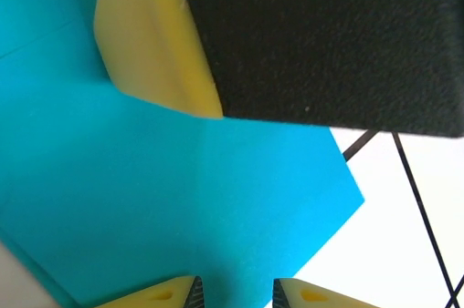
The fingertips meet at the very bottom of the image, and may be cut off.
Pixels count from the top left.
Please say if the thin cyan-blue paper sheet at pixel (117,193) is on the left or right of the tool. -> left
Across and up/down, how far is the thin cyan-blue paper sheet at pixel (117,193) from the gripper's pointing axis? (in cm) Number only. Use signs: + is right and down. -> -2.9, -2.7
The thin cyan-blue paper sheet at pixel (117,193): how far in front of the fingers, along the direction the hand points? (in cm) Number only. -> 0.5
